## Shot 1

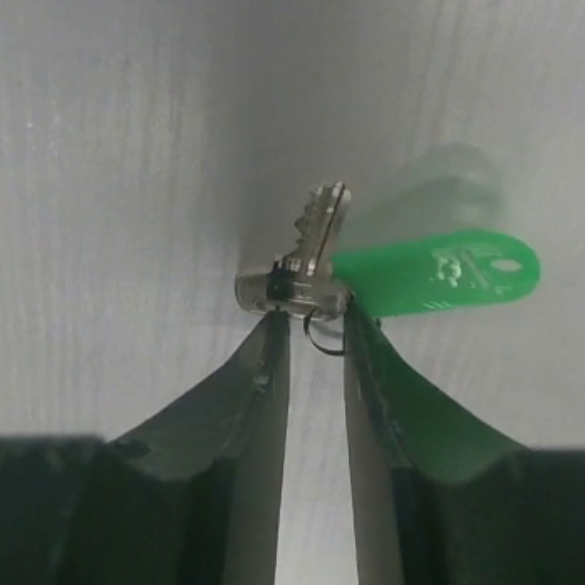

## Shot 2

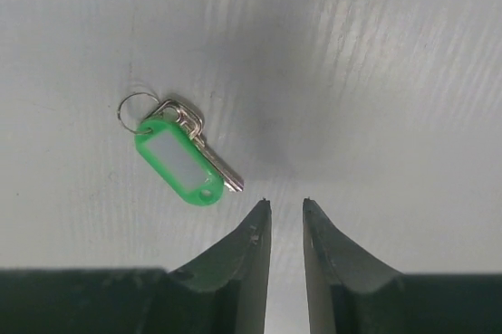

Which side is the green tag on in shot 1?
right

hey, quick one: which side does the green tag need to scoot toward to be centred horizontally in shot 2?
right

